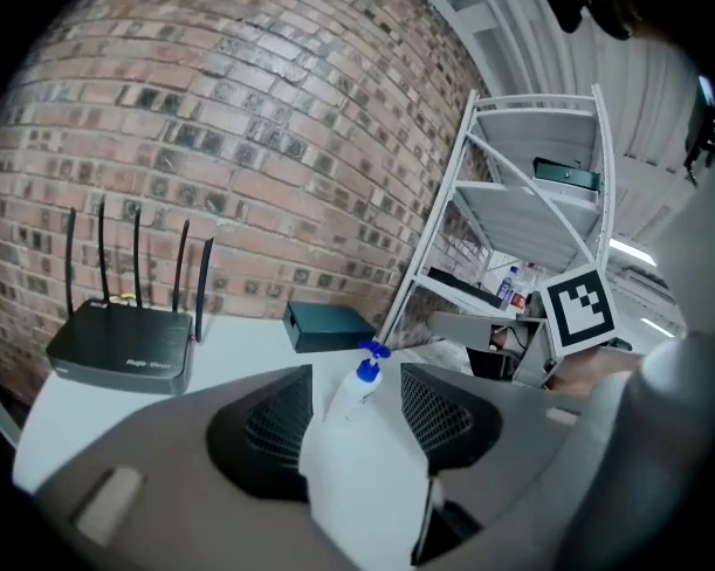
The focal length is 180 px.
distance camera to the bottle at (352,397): 23.1 cm
